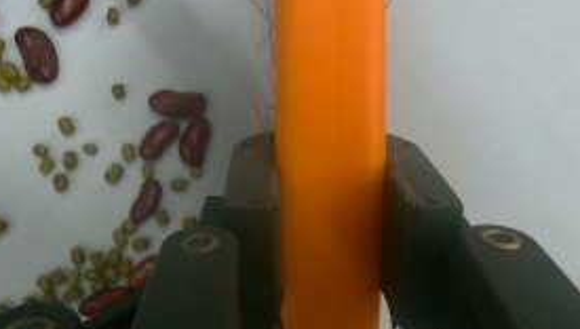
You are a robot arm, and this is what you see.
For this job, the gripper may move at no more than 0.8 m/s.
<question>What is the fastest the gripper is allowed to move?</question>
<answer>The gripper may move at up to 0.8 m/s.</answer>
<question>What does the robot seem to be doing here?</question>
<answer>It seems to be using a gripped orange tool, likely a brush, to sweep up scattered beans.</answer>
<question>Which of pixel (x=454, y=167) or the hand brush near (x=330, y=51) is the shorter distance from the camera? Answer in JSON.</question>
<answer>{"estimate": "hand brush near (x=330, y=51)"}</answer>
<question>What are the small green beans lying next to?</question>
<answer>The small green beans are lying next to dark red kidney-shaped beans on a white surface.</answer>
<question>At what distance from the camera does pixel (x=302, y=43) appear? In millimetres, please. Answer in JSON.</question>
<answer>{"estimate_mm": 78}</answer>
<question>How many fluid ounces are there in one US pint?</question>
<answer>16 fluid ounces</answer>
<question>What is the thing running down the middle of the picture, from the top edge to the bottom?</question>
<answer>It is a smooth, bright orange handle, which looks like part of a brush.</answer>
